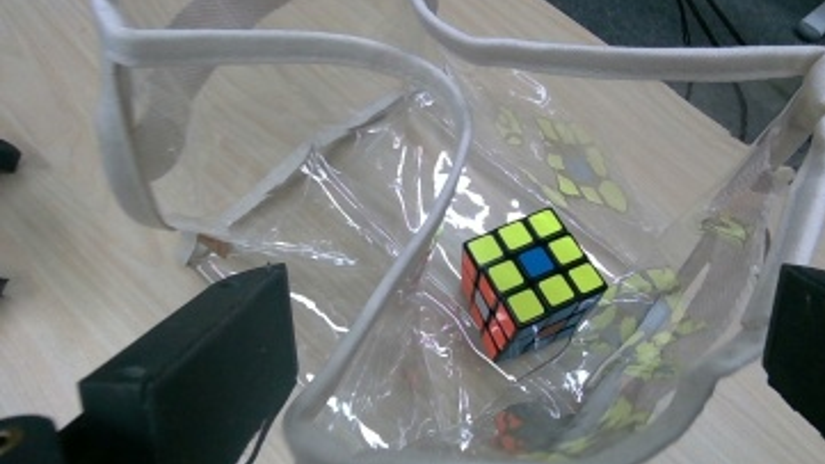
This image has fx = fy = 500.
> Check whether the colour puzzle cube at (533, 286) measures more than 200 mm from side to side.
No
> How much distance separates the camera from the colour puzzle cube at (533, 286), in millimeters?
About 257 mm
